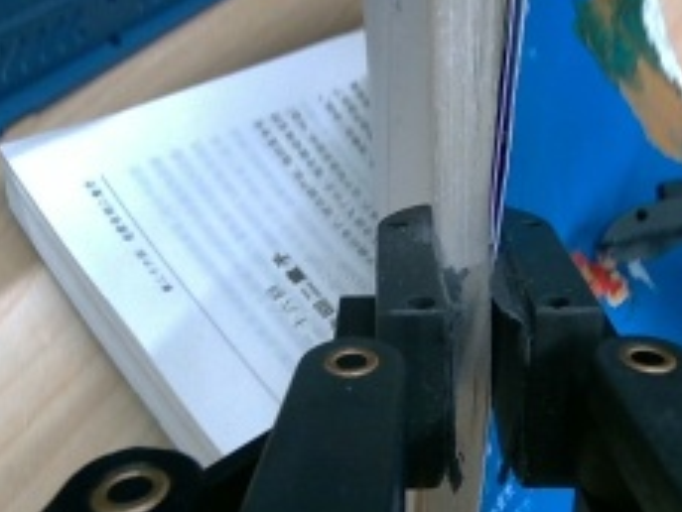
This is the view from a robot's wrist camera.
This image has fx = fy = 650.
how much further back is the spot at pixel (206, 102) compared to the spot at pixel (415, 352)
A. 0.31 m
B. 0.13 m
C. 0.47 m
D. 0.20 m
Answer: B.
